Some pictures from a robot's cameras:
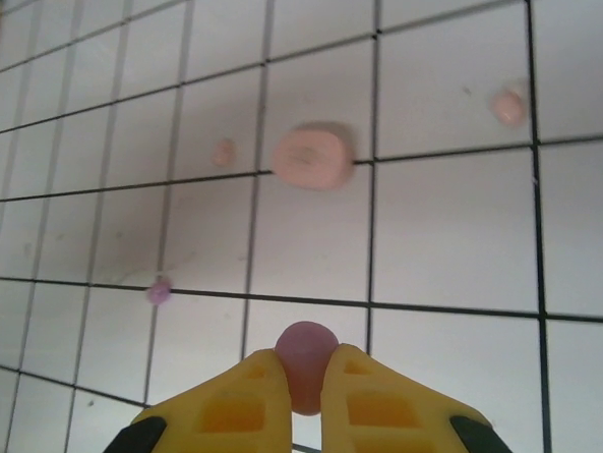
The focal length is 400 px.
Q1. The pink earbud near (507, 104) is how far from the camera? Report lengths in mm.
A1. 240 mm

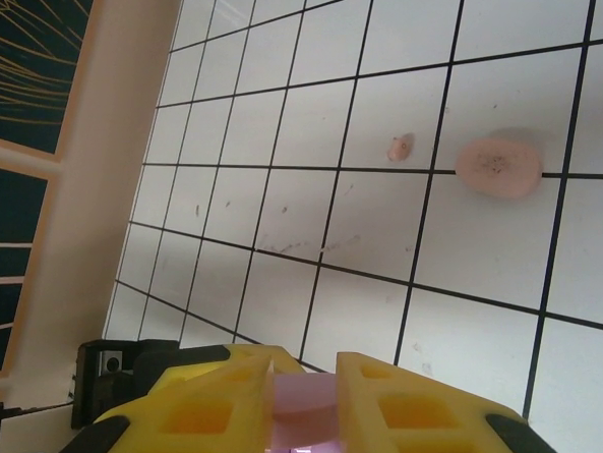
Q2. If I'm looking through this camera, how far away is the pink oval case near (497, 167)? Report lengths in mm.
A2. 293 mm

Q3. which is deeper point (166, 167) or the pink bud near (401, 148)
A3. point (166, 167)

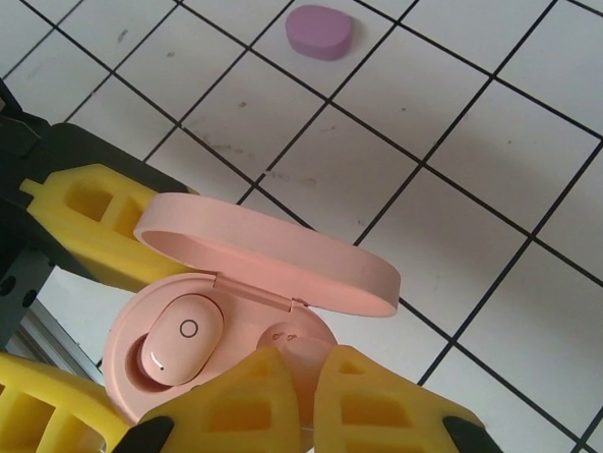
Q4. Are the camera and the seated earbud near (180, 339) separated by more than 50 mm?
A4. yes

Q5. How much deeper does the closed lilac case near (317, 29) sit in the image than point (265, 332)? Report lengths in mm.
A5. 250 mm

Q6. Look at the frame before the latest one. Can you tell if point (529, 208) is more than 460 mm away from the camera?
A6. no

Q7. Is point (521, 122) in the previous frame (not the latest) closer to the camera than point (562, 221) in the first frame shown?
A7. no

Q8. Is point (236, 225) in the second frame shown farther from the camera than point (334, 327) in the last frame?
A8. yes

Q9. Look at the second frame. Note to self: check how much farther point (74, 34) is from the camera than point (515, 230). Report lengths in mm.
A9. 347 mm

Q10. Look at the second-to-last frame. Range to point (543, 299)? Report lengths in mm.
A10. 283 mm

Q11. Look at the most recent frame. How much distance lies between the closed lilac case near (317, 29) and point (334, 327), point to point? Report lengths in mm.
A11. 254 mm

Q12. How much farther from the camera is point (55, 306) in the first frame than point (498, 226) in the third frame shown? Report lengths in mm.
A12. 119 mm

